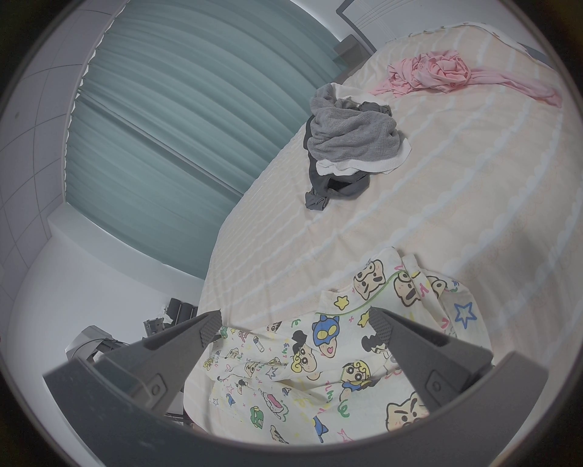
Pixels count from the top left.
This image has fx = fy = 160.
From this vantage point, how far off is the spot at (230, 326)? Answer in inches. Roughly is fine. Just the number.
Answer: 17
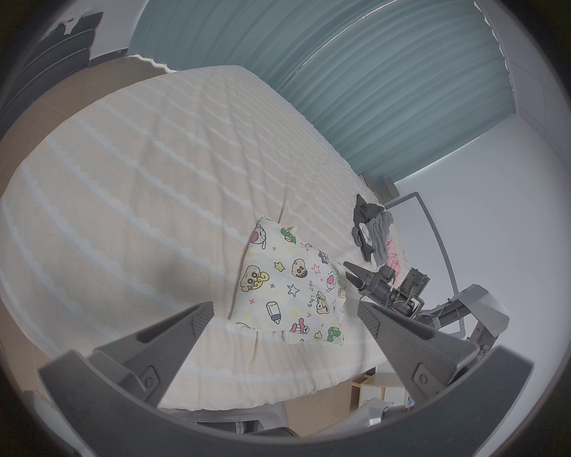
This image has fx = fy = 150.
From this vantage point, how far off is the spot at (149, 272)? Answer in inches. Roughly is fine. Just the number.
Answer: 7
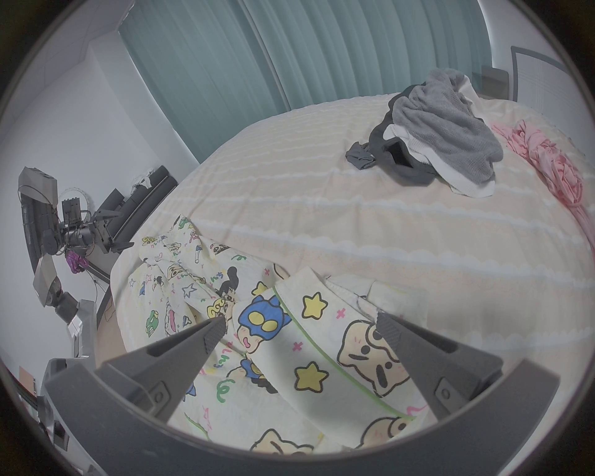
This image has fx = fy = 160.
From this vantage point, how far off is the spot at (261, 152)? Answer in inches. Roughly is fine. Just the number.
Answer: 20
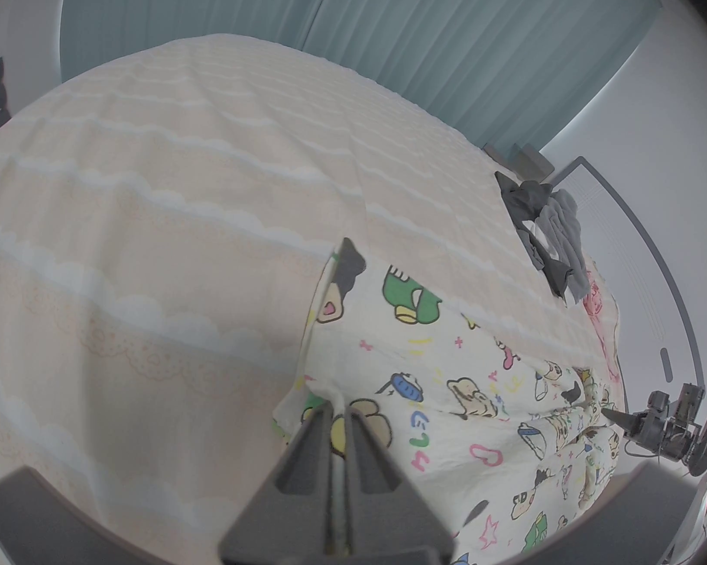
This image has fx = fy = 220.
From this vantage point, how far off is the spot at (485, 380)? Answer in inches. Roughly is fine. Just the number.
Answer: 6
